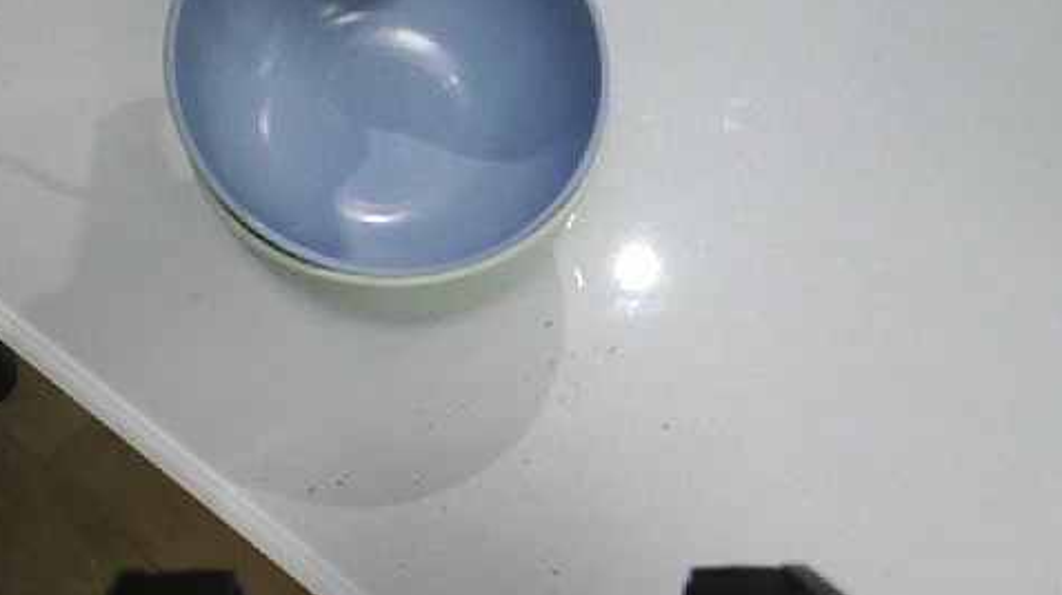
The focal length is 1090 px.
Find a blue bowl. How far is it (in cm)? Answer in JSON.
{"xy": [394, 125], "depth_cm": 39.2}
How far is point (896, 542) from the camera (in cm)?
33.7
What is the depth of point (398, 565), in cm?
33.6
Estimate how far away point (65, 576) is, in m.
1.18
